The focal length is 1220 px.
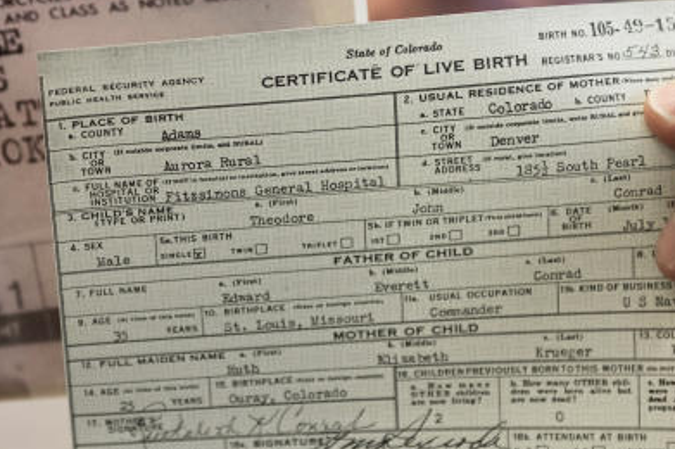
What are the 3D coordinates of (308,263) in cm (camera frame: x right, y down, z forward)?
(-1, 1, 47)

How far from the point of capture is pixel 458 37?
453mm

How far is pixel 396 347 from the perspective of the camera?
469mm

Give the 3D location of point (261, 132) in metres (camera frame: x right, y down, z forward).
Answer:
(-0.03, -0.03, 0.46)

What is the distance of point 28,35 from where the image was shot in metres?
0.50

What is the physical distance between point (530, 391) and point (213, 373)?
0.12 m

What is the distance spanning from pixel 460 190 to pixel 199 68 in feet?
0.35

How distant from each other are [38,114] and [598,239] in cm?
24

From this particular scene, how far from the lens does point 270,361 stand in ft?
1.54

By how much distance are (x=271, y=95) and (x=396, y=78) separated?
0.15 ft

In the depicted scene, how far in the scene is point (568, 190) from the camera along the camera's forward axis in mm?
460

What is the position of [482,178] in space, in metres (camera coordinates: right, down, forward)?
(0.05, -0.02, 0.46)

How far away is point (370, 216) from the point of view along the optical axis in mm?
462

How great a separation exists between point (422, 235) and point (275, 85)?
8cm

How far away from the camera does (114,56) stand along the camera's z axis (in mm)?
454

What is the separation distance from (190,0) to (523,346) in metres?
0.19

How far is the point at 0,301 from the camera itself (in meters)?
0.54

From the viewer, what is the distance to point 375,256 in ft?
1.52
